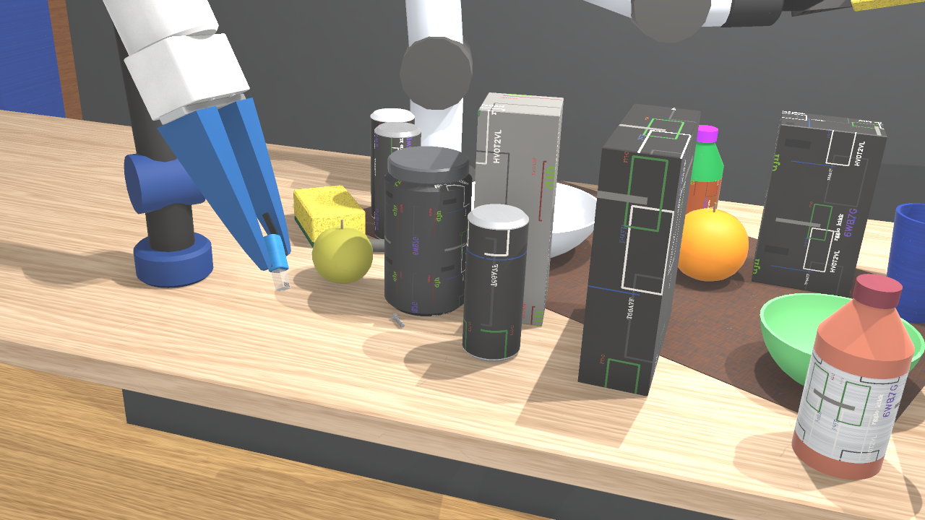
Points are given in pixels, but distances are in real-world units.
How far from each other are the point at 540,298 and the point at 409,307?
128mm

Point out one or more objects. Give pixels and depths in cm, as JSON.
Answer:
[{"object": "plug", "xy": [277, 262], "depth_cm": 65.2}]

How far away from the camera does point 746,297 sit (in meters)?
0.91

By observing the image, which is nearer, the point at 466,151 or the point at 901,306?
the point at 901,306

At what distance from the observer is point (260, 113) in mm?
1679

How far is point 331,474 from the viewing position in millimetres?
1961

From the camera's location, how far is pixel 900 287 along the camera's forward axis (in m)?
0.60

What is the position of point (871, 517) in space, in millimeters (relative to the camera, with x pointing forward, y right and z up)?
(604, 285, -180)

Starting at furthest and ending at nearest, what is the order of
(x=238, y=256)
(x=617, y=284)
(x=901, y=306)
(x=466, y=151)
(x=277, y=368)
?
1. (x=466, y=151)
2. (x=238, y=256)
3. (x=901, y=306)
4. (x=277, y=368)
5. (x=617, y=284)

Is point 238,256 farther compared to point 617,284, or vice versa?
point 238,256

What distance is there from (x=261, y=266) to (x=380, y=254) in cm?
35.3

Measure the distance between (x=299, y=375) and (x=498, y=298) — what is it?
18.4cm

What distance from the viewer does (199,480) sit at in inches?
75.82

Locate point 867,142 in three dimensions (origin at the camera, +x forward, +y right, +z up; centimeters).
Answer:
(85.9, 40.1, 11.6)

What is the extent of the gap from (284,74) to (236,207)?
1.08 metres

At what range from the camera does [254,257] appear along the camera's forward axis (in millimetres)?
634

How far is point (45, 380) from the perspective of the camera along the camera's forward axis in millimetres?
2272

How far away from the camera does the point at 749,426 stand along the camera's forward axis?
0.70 m
